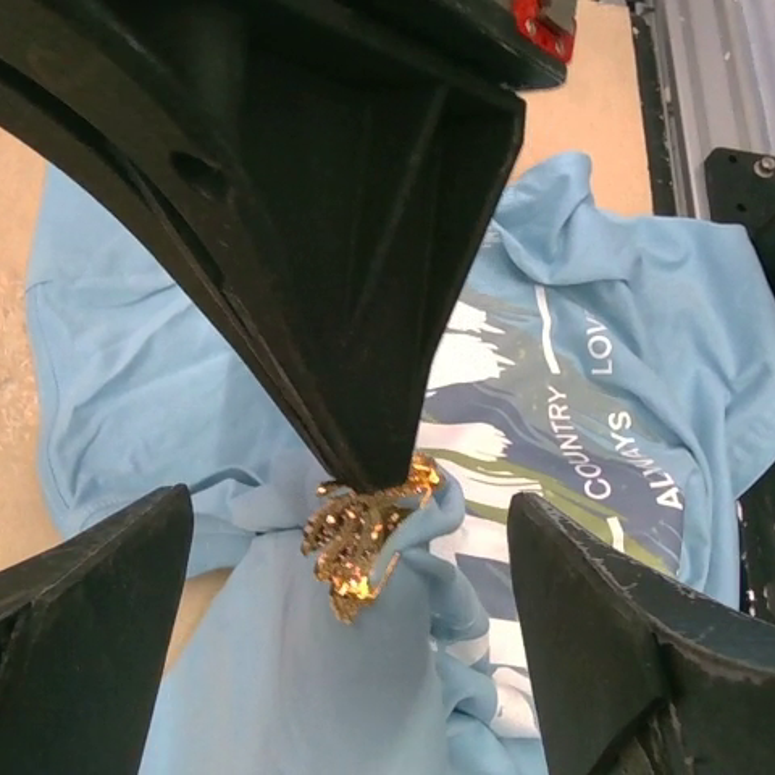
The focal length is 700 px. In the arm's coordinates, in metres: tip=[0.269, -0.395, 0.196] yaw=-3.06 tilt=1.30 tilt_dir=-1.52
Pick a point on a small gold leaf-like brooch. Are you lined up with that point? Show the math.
Small gold leaf-like brooch: at (352, 523)
Where the gripper would land if it went straight down: (349, 505)
Offset right in the picture: about 0.002 m
Offset up in the picture: about -0.003 m
Picture right, in the arm's axes = (cos(yaw), sin(yaw)) = (cos(-3.06), sin(-3.06)) = (-0.997, -0.082)
Picture up, in the arm's axes = (-sin(yaw), cos(yaw)) = (0.082, -0.997)
Move = offset right * picture right + offset up * picture up = 0.002 * (-0.997, -0.082) + (-0.003) * (0.082, -0.997) = (-0.002, 0.003) m
Target = tip + move = (0.269, -0.395) + (-0.002, 0.003) = (0.267, -0.392) m
Length of the move = sqrt((-0.002)^2 + 0.003^2) = 0.004 m
Lined up (within 0.02 m)? 0.004 < 0.02, so yes
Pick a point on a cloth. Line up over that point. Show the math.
Cloth: at (301, 693)
Where the gripper would land if it went straight down: (349, 505)
Offset right in the picture: about -0.007 m
Offset up in the picture: about -0.029 m
Picture right, in the arm's axes = (cos(yaw), sin(yaw)) = (cos(-3.06), sin(-3.06)) = (-0.997, -0.082)
Picture up, in the arm's axes = (-sin(yaw), cos(yaw)) = (0.082, -0.997)
Move = offset right * picture right + offset up * picture up = -0.007 * (-0.997, -0.082) + (-0.029) * (0.082, -0.997) = (0.005, 0.029) m
Target = tip + move = (0.269, -0.395) + (0.005, 0.029) = (0.274, -0.366) m
Length of the move = sqrt(0.005^2 + 0.029^2) = 0.029 m
Lined up to begin with (within 0.02 m)? 0.029 >= 0.02, so no
